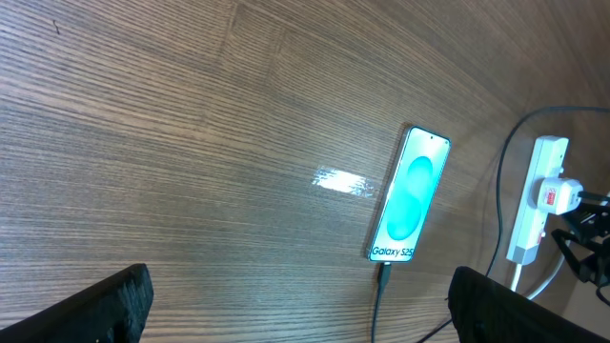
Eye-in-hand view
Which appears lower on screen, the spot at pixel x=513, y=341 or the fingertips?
the spot at pixel x=513, y=341
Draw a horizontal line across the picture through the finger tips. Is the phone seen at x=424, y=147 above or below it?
above
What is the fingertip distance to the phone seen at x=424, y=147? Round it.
10 inches
